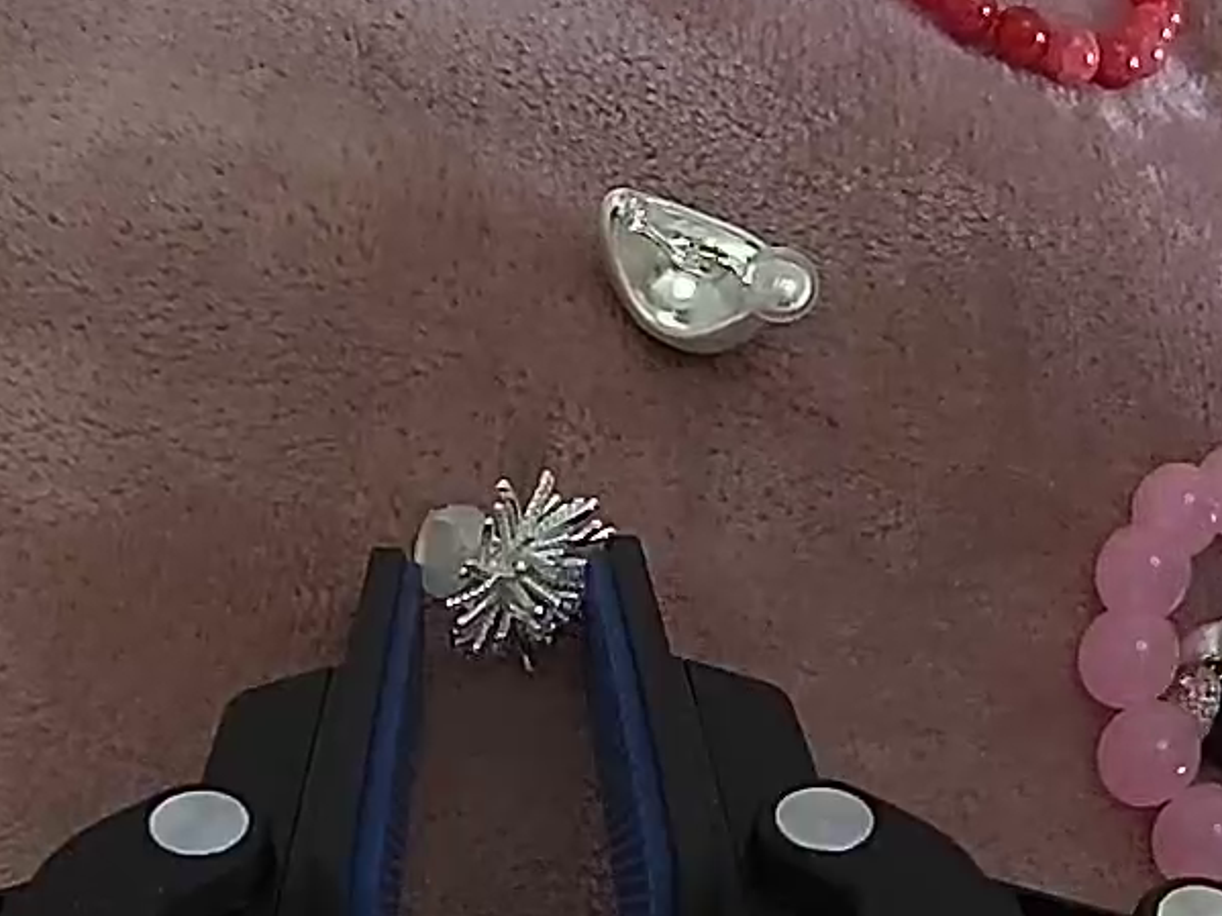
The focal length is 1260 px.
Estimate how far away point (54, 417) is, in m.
0.13
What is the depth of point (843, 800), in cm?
8.0
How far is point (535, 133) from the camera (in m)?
0.17
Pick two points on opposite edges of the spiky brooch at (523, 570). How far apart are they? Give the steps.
Physical size ≈ 1.6 cm
Edges: (487, 505), (560, 635)
Size in pixels = √((560 − 487)² + (635 − 505)²) = 149 px
